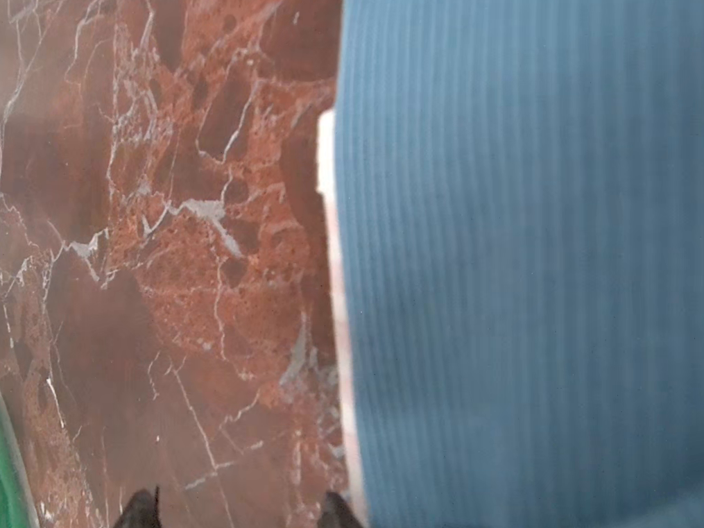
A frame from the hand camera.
**Straight-line distance, the spot at pixel x=173, y=254 to the spot at pixel x=104, y=440? (Unit: centimeters)**
9.1 cm.

**distance camera the spot at pixel x=304, y=95
(Unit: centimeters)**
11.1 cm.

**Note to self: check how much farther the spot at pixel x=104, y=440 is from the camera than the spot at pixel x=281, y=314. (Unit: centimeters)**
5.9 cm.

**At what distance from the camera does the spot at pixel x=237, y=179 appear? (Unit: centimeters)**
12.5 cm.

**distance from camera to the spot at pixel x=173, y=254? (Unit: centimeters)**
14.4 cm.

**Checking: how far is the spot at pixel x=28, y=211 from my camera right now? (Unit: centimeters)**
21.9 cm.

**In three-dimensional space, how far apart are the spot at pixel x=281, y=314 and the spot at pixel x=28, y=211? (Unit: centimeters)**
18.9 cm.

